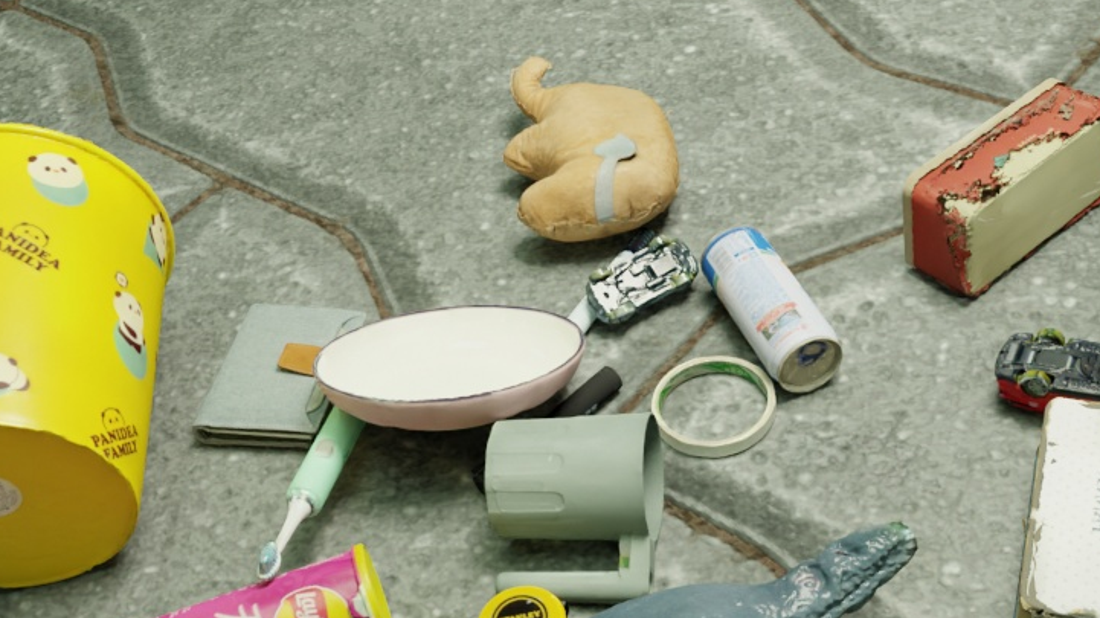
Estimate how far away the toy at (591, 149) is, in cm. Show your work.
Edges: (546, 59), (546, 238)
Real size parallel to the image plane ≈ 14.7 cm
Size in the image = 238 − 59 = 179 px
Focal length ≈ 1400 px
Distance from the camera = focal length × real size / size in the image = 1400 × 14.7 / 179 = 115.0 cm
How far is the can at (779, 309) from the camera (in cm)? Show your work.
Edges: (717, 234), (827, 383)
Real size parallel to the image plane ≈ 13.2 cm
Size in the image = √((827 − 717)² + (383 − 234)²) = 185 px
Distance from the camera = focal length × real size / size in the image = 1400 × 13.2 / 185 = 99.9 cm
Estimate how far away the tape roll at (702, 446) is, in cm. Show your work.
Edges: (649, 406), (776, 406)
Real size parallel to the image plane ≈ 8.8 cm
Size in the image = 776 − 649 = 127 px
Distance from the camera = focal length × real size / size in the image = 1400 × 8.8 / 127 = 97.0 cm
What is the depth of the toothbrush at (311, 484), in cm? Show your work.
Edges: (349, 414), (261, 582)
Real size parallel to the image plane ≈ 12.8 cm
Size in the image = √((349 − 261)² + (582 − 414)²) = 190 px
Distance from the camera = focal length × real size / size in the image = 1400 × 12.8 / 190 = 94.3 cm
